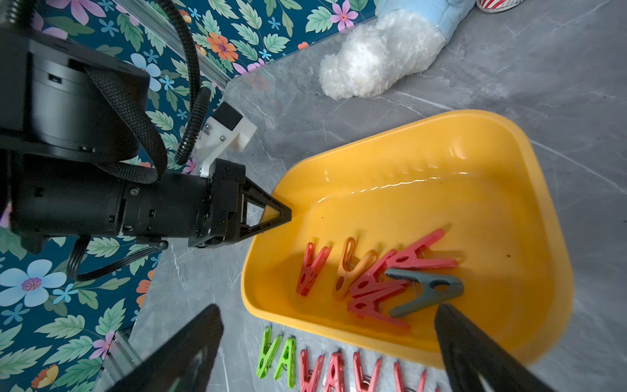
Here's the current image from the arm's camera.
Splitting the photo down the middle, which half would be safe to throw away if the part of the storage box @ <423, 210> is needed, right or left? left
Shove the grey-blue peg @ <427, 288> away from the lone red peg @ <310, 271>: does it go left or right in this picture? right
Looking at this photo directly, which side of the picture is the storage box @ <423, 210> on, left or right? right
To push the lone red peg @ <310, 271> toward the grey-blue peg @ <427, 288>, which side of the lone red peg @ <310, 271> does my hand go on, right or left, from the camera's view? left
